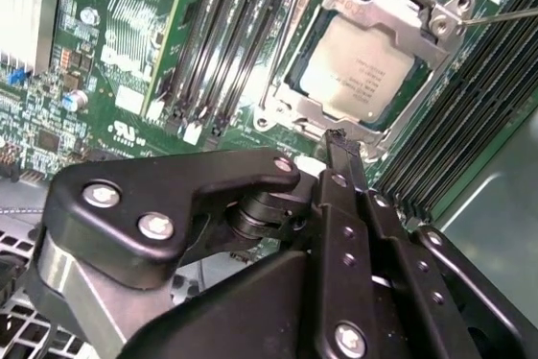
Judging by the image, how wide do you think the chip located at (357, 70) is? Answer in a sentence. The span of the chip located at (357, 70) from edge to edge is 43 mm.
Depth of the chip located at (357, 70) from the viewer? Answer in a sentence. The z-distance from the camera to the chip located at (357, 70) is 175 mm.
